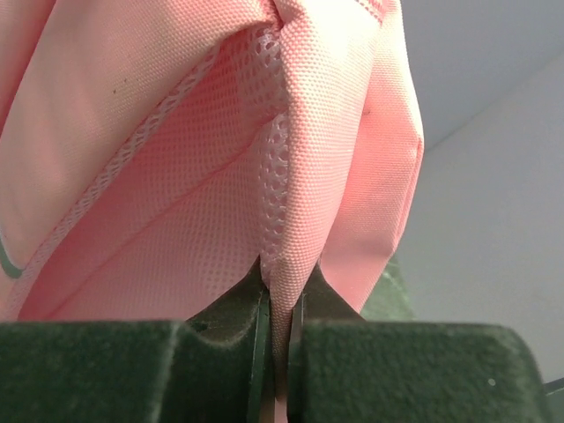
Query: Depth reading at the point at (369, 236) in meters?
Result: 0.147 m
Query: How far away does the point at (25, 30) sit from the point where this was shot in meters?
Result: 0.154 m
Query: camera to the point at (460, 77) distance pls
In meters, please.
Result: 0.557 m
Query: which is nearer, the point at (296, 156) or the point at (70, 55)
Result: the point at (296, 156)
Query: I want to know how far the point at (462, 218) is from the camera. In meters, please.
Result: 0.630 m
